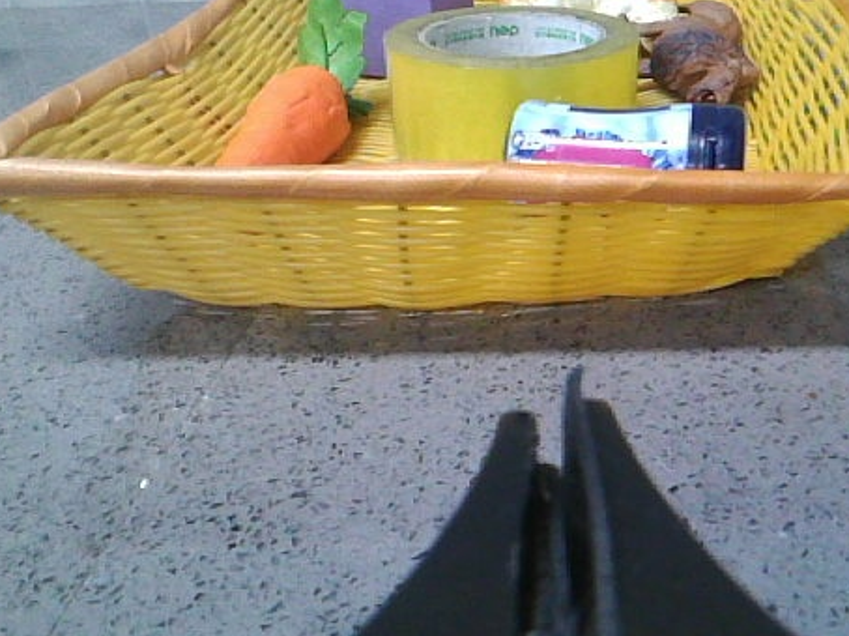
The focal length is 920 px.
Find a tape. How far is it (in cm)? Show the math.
Pixel: (511, 81)
Edge pixels: (391, 88), (636, 74)
Size in the image = √((636 − 391)² + (88 − 74)²) = 245 px
Physical size ≈ 10.1 cm
Depth = focal length × physical size / size in the image = 920 × 10.1 / 245 = 37.9 cm
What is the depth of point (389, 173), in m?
0.246
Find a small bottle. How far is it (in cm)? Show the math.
Pixel: (623, 135)
Edge pixels: (509, 135), (745, 138)
Size in the image = √((745 − 509)² + (138 − 135)²) = 236 px
Physical size ≈ 7.7 cm
Depth = focal length × physical size / size in the image = 920 × 7.7 / 236 = 30.0 cm
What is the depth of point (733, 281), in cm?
29.4
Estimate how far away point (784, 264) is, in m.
0.285
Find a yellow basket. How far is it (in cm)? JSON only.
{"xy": [472, 240], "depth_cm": 26.4}
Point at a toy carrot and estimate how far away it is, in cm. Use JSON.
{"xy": [288, 116], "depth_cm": 37.7}
